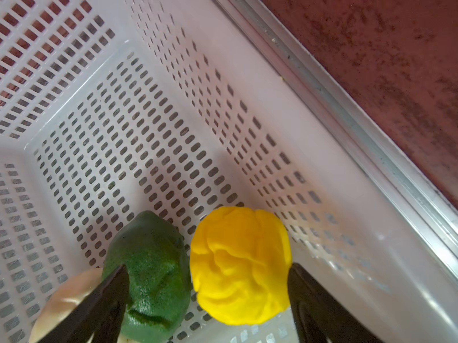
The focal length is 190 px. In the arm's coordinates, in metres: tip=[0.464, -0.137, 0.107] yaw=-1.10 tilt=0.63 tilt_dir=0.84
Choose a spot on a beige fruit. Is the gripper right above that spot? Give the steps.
Beige fruit: pixel (61, 299)
Spot straight below the gripper: (206, 271)
Error right in the image ≈ -0.117 m
Error up in the image ≈ -0.036 m
Image right, in the arm's axes = (cos(yaw), sin(yaw)) = (cos(-1.10), sin(-1.10)) = (0.454, -0.891)
Image up, in the arm's axes = (-sin(yaw), cos(yaw)) = (0.891, 0.454)
Move = error right × image right + error up × image up = -0.117 × (0.454, -0.891) + (-0.036) × (0.891, 0.454) = (-0.085, 0.088) m
New position = tip + move = (0.464, -0.137) + (-0.085, 0.088) = (0.379, -0.049) m
Length of the move = √((-0.085)² + 0.088²) = 0.122 m
Lined up (within 0.02 m)? 0.122 ≥ 0.02, so no
